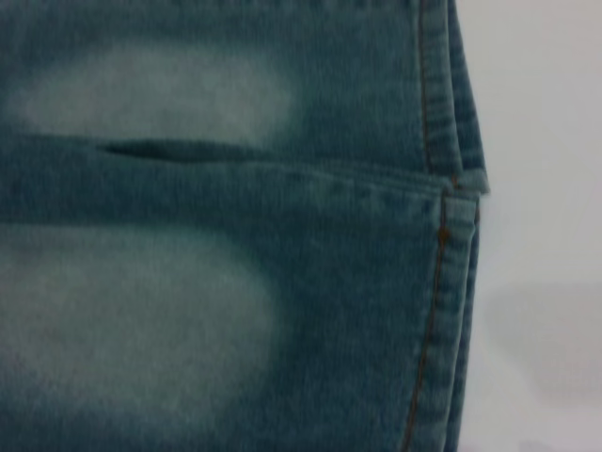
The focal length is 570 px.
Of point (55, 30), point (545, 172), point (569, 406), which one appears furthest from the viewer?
point (55, 30)

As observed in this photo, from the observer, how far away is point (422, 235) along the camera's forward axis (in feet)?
0.890

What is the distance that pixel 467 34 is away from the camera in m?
0.342

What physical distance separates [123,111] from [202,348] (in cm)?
15.3

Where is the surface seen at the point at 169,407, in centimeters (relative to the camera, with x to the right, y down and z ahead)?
(-6.0, 7.9, 25.1)

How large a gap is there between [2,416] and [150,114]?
17.3 centimetres

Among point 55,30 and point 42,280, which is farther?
point 55,30

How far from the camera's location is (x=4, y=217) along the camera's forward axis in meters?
0.292

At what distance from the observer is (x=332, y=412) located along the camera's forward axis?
0.801ft

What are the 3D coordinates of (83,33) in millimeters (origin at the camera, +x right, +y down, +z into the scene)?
(-142, -123, 364)

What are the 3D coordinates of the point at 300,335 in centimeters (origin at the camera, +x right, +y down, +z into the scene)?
(-0.3, 5.0, 26.1)

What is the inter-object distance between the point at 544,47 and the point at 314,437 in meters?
0.251

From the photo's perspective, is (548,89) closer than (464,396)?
No

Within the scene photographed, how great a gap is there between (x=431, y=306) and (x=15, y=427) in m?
0.192

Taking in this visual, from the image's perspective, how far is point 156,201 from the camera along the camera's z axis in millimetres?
274

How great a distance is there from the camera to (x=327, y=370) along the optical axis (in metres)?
0.252

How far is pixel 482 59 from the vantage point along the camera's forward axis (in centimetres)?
33.2

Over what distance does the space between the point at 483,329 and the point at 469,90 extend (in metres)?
0.137

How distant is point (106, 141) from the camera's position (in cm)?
29.0

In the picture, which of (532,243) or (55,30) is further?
(55,30)

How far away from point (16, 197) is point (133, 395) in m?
0.114

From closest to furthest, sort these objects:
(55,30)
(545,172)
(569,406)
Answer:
1. (569,406)
2. (545,172)
3. (55,30)

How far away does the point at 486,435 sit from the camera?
0.238 metres
